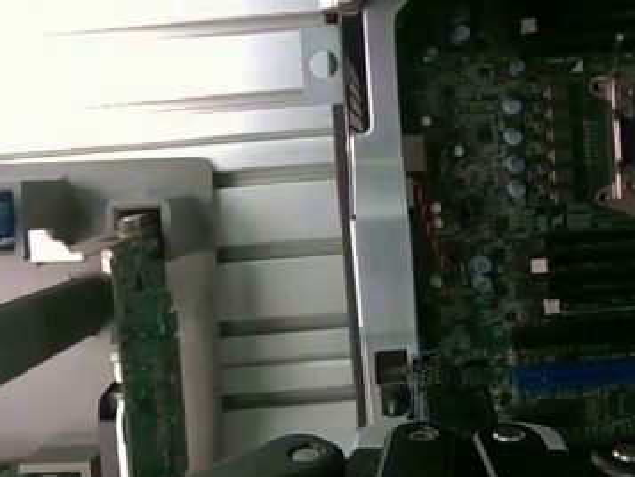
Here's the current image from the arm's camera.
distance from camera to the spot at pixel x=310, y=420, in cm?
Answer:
about 38.6 cm
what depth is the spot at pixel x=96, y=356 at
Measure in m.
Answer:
about 0.391 m
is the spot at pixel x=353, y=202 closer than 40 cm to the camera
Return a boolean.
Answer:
true
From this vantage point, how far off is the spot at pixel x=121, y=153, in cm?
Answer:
about 38.3 cm
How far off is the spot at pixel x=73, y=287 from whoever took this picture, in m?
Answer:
about 0.369 m
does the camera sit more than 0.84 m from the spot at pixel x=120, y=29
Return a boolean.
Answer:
false
